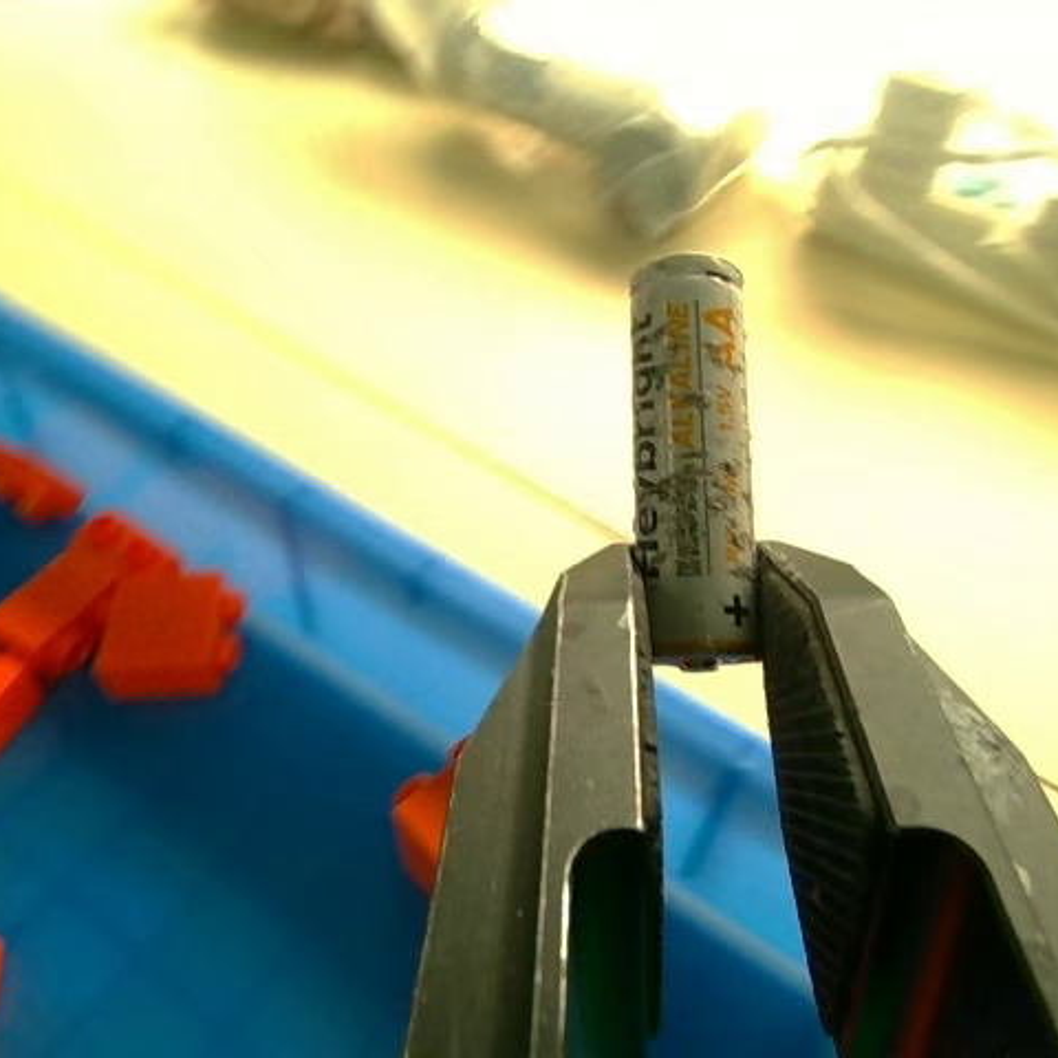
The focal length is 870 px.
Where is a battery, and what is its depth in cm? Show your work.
Position in the image: (691, 452)
Endpoints: (636, 460), (750, 458)
Apparent size = sqrt((750 - 636)**2 + (460 - 458)**2) = 114 px
Actual size ~ 1.3 cm
Distance from the camera = focal length * actual size / apparent size = 870 * 1.3 / 114 = 9.9 cm
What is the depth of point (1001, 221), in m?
0.349
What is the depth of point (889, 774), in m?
0.060
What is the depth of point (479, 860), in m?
0.059
